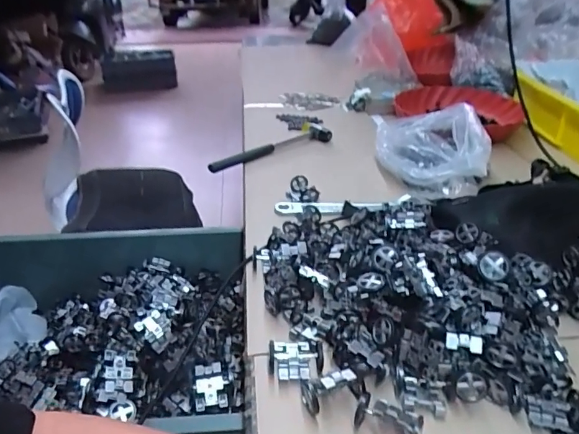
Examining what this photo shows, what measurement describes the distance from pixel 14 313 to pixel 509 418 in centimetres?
71.1

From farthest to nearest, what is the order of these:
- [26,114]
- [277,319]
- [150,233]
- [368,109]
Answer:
1. [26,114]
2. [368,109]
3. [150,233]
4. [277,319]

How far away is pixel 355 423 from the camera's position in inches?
14.44

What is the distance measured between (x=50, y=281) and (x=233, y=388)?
0.400m

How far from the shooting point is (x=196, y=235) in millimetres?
727

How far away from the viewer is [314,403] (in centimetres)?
37.3

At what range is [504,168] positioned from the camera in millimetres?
813

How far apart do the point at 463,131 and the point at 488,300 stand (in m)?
0.360

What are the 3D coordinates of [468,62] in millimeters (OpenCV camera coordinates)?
(420, -364, 1088)

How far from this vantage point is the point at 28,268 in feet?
2.357

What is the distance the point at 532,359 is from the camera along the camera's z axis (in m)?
0.378

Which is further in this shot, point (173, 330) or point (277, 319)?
point (173, 330)

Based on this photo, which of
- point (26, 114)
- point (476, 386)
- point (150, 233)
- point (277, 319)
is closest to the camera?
point (476, 386)

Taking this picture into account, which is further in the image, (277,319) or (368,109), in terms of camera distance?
(368,109)

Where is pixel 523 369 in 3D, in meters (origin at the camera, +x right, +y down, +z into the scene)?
(0.188, 0.122, 0.378)

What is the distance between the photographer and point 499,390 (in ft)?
1.252

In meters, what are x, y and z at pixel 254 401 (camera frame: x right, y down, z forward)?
(-0.030, 0.156, 0.389)

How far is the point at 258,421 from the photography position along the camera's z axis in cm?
37.8

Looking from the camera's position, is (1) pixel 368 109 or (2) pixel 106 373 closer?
(2) pixel 106 373

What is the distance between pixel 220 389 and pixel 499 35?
1.051 meters

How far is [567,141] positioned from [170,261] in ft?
2.302

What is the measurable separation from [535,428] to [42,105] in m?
2.809

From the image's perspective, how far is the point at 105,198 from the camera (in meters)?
1.141
